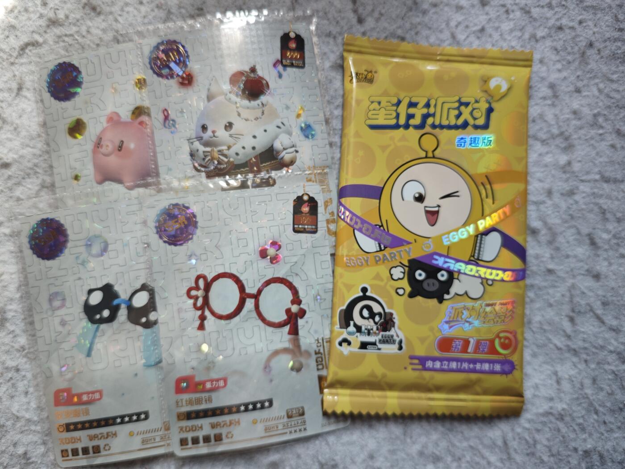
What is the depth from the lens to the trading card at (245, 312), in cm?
14.6
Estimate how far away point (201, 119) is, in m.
0.147
